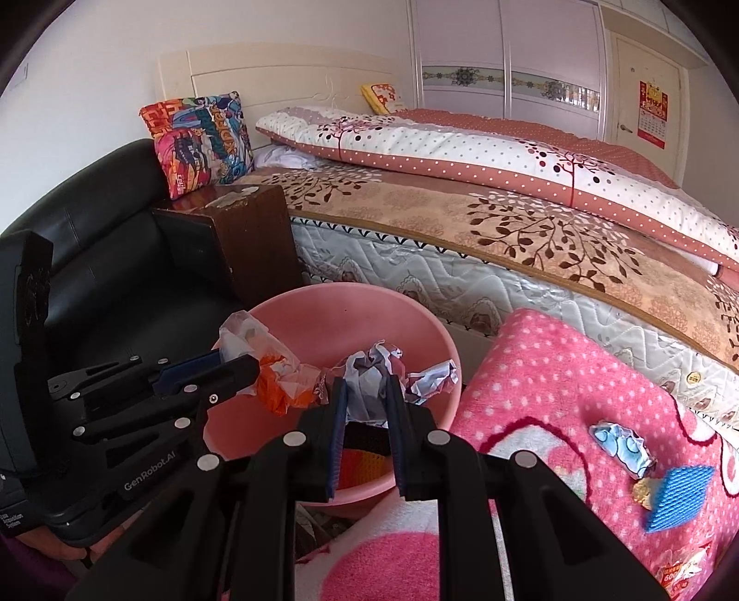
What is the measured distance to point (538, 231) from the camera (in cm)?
42.6

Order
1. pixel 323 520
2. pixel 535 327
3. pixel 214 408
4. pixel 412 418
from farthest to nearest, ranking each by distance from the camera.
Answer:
pixel 323 520 → pixel 535 327 → pixel 214 408 → pixel 412 418

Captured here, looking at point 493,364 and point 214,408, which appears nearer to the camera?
point 214,408

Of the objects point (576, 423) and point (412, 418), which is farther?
point (576, 423)

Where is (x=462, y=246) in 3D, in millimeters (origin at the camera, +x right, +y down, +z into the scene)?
(158, -113, 447)

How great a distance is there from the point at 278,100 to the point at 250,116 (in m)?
0.183

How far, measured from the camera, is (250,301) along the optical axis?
22.92 inches

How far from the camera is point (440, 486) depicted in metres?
0.065

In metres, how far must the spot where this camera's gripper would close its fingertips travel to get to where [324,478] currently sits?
0.064

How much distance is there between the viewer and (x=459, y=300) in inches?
20.91

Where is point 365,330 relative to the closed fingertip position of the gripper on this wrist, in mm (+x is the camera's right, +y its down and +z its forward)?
(-3, -18, 198)

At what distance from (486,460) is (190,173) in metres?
0.945

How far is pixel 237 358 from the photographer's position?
150 mm

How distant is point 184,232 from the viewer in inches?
21.98

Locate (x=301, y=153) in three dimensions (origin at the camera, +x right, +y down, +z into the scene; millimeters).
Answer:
(-217, -532, 818)

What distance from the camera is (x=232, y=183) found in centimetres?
83.5

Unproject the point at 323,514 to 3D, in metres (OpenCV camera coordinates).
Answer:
(-0.060, 0.276, 0.319)

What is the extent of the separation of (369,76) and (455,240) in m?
1.742

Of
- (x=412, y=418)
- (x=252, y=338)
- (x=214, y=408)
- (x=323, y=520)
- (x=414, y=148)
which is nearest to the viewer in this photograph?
(x=412, y=418)

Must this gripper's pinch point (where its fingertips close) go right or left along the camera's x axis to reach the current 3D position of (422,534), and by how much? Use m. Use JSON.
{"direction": "right", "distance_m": 0.035}

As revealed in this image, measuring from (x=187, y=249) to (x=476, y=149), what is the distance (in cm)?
74.4

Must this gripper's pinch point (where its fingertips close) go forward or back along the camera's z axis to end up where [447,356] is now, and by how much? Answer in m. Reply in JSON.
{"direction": "forward", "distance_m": 0.095}

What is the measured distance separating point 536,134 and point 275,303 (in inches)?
59.60

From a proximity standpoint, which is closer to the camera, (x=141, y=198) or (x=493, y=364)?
(x=493, y=364)

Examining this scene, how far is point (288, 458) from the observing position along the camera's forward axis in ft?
0.226

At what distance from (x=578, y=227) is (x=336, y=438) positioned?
580 millimetres

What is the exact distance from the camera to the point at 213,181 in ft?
2.478
